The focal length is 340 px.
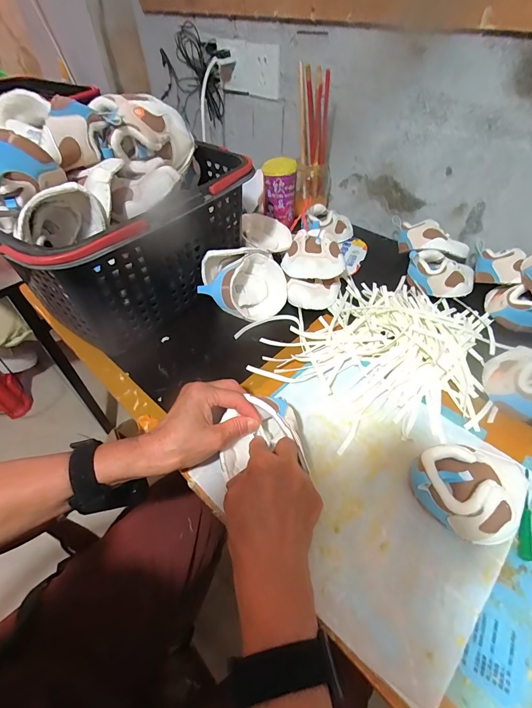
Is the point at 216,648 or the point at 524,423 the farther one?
the point at 216,648

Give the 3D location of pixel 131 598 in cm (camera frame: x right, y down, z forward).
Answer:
(-16.5, 30.0, 41.6)

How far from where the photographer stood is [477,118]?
20.23 inches

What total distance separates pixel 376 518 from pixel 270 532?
0.132 meters

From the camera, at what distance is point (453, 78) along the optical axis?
1.671 ft

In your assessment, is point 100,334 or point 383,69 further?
point 383,69

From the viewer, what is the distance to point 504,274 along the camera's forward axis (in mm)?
521

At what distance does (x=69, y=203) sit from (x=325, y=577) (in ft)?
1.520

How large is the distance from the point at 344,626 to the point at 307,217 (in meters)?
0.624

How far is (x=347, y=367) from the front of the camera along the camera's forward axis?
18.16 inches

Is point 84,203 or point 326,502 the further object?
point 84,203

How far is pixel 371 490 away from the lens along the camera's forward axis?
35.2 cm

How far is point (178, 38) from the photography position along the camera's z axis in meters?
0.717

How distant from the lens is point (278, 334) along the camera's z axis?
51.4cm

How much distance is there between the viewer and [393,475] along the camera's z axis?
1.183ft

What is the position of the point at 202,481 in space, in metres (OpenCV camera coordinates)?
(-0.068, 0.136, 0.364)

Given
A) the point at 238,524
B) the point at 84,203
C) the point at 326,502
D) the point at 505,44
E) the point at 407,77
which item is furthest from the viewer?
the point at 407,77

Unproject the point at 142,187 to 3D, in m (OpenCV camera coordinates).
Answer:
(-0.151, -0.202, 0.414)

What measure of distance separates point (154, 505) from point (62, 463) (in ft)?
0.745

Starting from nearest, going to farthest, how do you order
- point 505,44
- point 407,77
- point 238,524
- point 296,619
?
point 296,619, point 238,524, point 505,44, point 407,77

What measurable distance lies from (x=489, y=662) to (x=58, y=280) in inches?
21.21

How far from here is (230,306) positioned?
0.510 m

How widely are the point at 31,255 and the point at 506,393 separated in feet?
1.788
